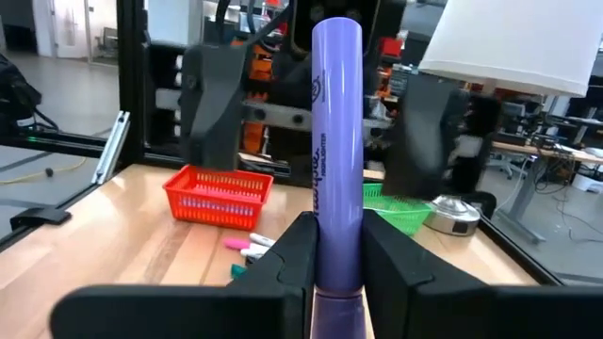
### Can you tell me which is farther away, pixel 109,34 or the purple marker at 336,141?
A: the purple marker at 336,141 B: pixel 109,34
B

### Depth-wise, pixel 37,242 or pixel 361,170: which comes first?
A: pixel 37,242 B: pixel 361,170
B

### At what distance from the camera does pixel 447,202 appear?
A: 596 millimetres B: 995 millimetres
A

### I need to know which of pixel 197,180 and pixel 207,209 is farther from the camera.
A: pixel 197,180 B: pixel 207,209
A

